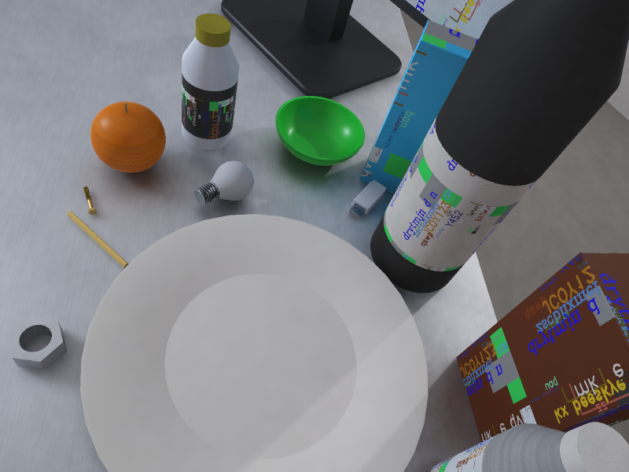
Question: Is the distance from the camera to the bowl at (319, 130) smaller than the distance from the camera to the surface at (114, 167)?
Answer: nope

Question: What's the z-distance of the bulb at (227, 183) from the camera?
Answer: 44.7 cm

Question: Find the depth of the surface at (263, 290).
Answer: 42.1 cm

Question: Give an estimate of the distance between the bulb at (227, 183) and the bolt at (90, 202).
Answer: 12.2 cm

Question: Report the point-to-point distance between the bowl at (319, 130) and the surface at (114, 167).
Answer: 22.7 cm

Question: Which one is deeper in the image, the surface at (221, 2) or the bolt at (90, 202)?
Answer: the surface at (221, 2)

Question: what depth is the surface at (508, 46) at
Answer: 28.3 cm

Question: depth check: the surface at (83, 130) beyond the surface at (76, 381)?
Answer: yep

